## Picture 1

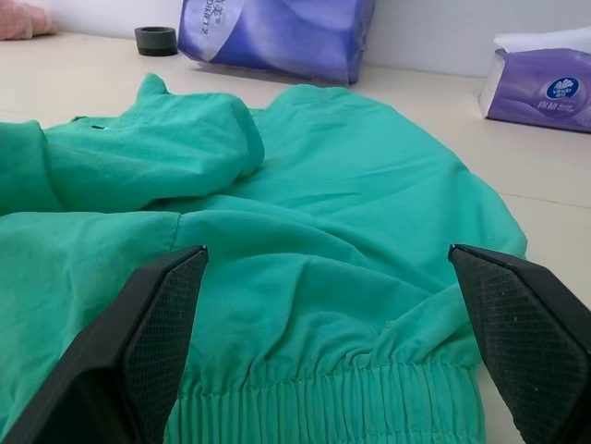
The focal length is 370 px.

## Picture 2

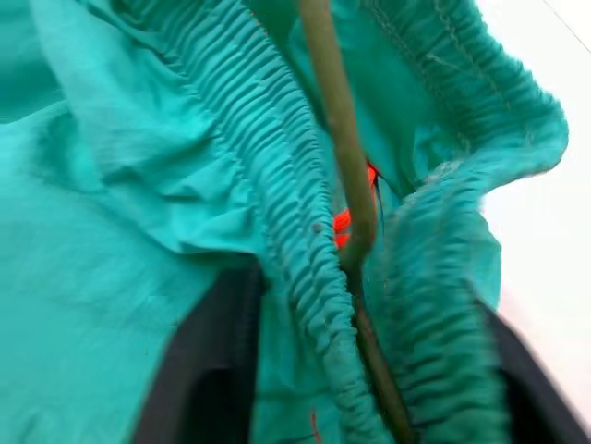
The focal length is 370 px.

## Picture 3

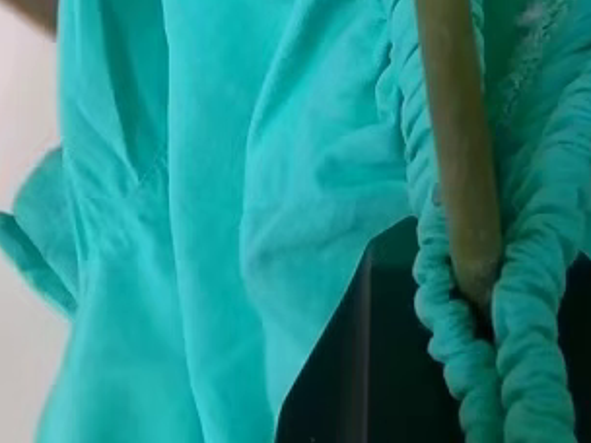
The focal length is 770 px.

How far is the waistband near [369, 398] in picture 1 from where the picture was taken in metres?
0.112m
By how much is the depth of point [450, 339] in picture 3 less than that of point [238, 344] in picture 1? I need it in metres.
0.055m
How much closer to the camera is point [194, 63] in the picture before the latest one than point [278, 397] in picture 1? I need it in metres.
0.024m
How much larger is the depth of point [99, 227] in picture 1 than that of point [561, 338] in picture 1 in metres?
0.061m
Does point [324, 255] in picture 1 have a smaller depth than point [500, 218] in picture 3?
no
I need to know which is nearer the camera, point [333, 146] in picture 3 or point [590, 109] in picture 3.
point [590, 109] in picture 3
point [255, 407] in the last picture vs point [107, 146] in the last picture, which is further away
point [107, 146] in the last picture
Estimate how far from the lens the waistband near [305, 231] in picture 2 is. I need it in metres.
0.077m
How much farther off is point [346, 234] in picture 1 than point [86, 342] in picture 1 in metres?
0.112m
